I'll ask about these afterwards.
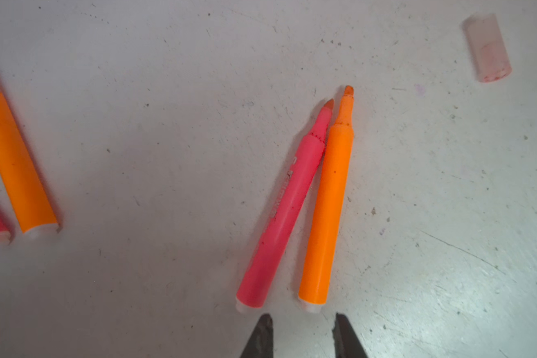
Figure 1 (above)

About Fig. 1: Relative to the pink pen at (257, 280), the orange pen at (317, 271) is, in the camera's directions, 0.032 metres right, 0.004 metres up and 0.000 metres forward.
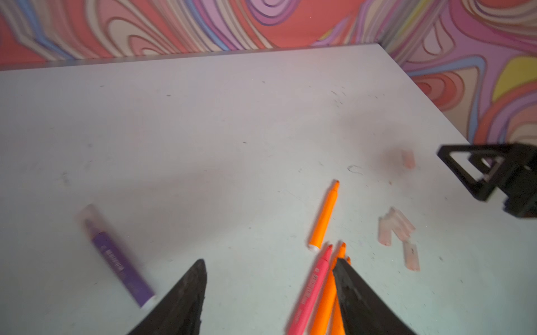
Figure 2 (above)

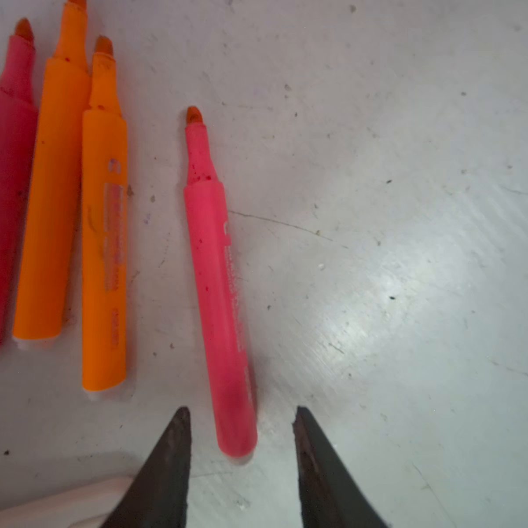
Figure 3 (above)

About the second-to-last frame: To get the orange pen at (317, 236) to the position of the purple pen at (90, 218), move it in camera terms 0.291 metres left, 0.036 metres up and 0.043 metres back.
